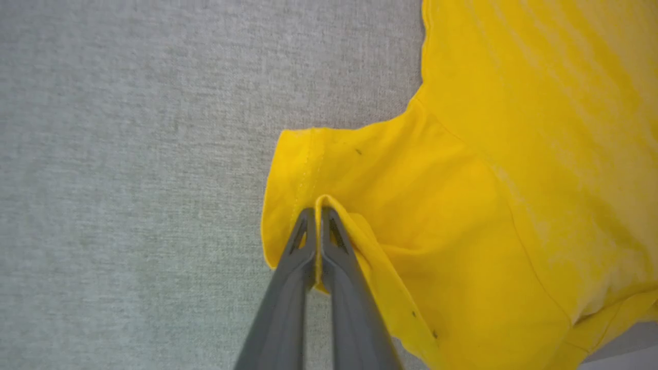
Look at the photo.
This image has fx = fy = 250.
**Please report the distance between the lens and point column 125, row 352. [millimeters] Answer in a sentence.**
Along the camera's viewing axis, point column 125, row 352 is 101 mm out.

**Point column 408, row 25 vs point column 395, row 294: is the first one nearer the camera? Answer yes or no.**
No

**Give me the depth of the sleeve at column 370, row 205. [millimeters] Answer in a sentence.**
The image puts the sleeve at column 370, row 205 at a depth of 112 mm.

**what is distance of point column 476, row 174 to the camera
[millimeters] Answer in a sentence.**
Along the camera's viewing axis, point column 476, row 174 is 121 mm out.

**Give me the depth of point column 75, row 159. [millimeters] Tell me briefly.**
Point column 75, row 159 sits 96 mm from the camera.

**If you measured straight from point column 75, row 159 to the sleeve at column 370, row 205 with a ruler, what would you get? [millimeters] Answer in a sentence.**
The distance of point column 75, row 159 from the sleeve at column 370, row 205 is about 120 mm.

